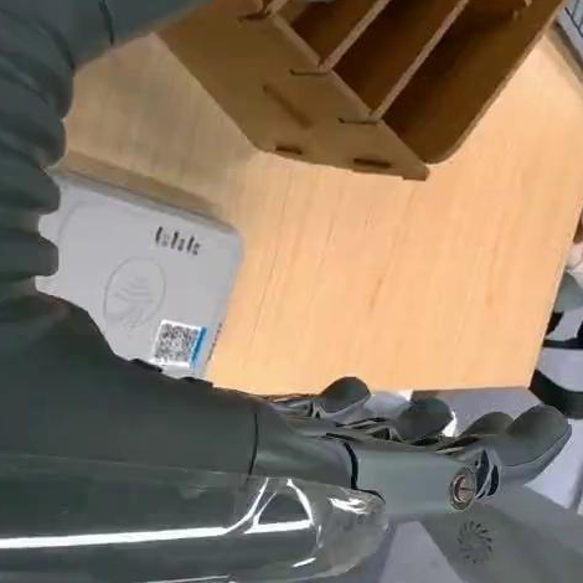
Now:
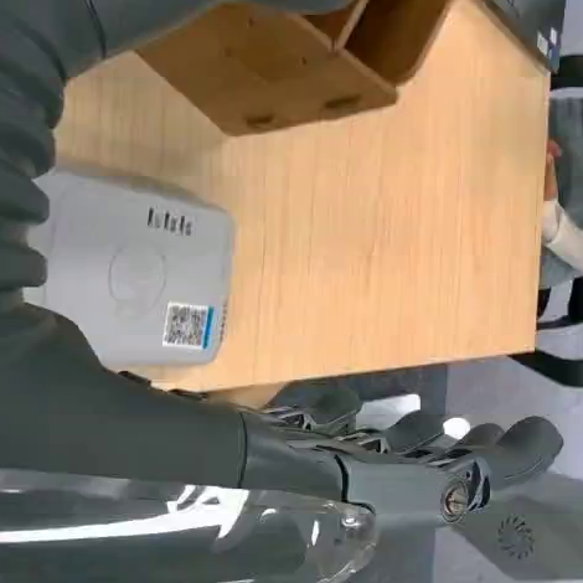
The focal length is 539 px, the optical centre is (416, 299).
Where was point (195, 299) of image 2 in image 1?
[189, 319]
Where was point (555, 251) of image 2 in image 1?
[576, 278]
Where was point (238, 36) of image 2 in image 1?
[278, 79]
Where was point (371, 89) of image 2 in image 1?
[403, 161]
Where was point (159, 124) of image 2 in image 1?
[188, 132]
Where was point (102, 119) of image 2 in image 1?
[130, 123]
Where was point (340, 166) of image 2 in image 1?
[368, 189]
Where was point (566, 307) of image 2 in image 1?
[575, 332]
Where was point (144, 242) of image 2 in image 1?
[148, 259]
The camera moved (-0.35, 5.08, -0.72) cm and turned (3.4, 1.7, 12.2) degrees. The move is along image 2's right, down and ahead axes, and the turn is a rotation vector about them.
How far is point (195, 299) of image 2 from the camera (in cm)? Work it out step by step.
In image 1: (189, 319)
Lens distortion: small
With the camera's turn undone = (189, 319) rotated by (-3.4, -1.7, -12.2) degrees = (181, 402)
Shift in y = 402 − 299 = 103 px
Pixels from centre = 402 − 299 = 103 px
Depth = (focal length × move down − pixels from centre × move ahead) ÷ shift = (539 × 5.08 − 103 × (-0.72)) ÷ 103 = (2738.12 − (-74.16)) ÷ 103 = 2812.28 ÷ 103 = 27.3 cm
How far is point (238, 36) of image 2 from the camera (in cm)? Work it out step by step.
In image 1: (278, 79)
Lens distortion: small
With the camera's turn undone = (278, 79) rotated by (-3.4, -1.7, -12.2) degrees = (224, 149)
Shift in y = 149 − 36 = 113 px
Pixels from centre = 149 − 299 = -150 px
Depth = (focal length × move down − pixels from centre × move ahead) ÷ shift = (539 × 5.08 − (-150) × (-0.72)) ÷ 113 = (2738.12 − 108) ÷ 113 = 2630.12 ÷ 113 = 23.3 cm
